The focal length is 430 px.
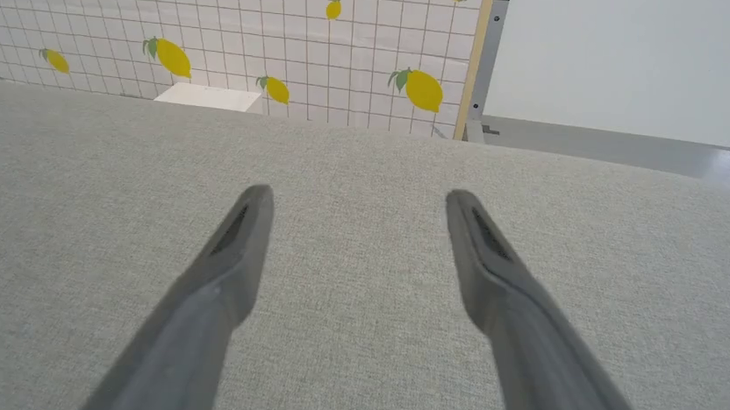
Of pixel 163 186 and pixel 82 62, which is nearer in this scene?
pixel 163 186

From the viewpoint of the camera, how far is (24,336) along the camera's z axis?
9.41 inches

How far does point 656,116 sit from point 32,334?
121.3 cm

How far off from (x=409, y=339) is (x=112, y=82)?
110.3 centimetres

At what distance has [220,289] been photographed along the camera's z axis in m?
0.08

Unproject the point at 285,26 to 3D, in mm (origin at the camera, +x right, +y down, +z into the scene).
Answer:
(-167, -379, 879)

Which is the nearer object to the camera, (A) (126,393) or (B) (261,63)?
(A) (126,393)

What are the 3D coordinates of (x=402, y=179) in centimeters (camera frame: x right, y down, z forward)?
(3.3, -2.3, 38.3)

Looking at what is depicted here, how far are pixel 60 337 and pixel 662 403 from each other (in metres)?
0.33

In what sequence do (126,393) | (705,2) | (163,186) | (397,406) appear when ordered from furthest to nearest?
(705,2), (163,186), (397,406), (126,393)

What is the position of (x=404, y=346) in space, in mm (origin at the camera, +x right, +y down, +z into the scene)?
(22, 80, 255)

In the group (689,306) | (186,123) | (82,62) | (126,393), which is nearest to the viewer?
(126,393)

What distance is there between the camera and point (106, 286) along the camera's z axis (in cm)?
26.7

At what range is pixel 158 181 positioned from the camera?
1.147ft

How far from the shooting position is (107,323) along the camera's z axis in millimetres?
250

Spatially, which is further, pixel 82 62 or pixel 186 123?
pixel 82 62

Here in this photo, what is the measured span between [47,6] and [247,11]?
0.52 m

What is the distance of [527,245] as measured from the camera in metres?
0.33

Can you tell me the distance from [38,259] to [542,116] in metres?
1.07

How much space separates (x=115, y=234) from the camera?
300mm

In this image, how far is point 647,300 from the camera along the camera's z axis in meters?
0.30

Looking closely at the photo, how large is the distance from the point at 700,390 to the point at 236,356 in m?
0.26

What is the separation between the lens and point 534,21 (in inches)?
36.91
